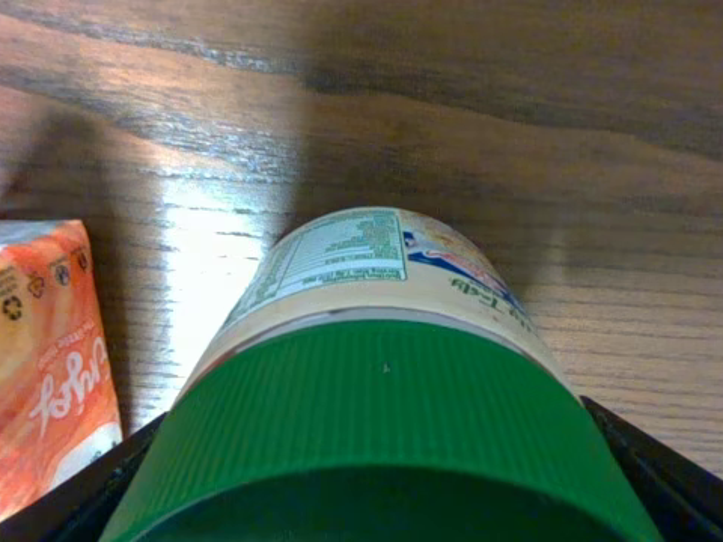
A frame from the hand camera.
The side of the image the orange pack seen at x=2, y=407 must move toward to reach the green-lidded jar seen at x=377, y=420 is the right.
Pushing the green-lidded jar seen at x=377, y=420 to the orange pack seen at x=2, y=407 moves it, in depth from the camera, farther
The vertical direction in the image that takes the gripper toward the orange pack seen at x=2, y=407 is up.
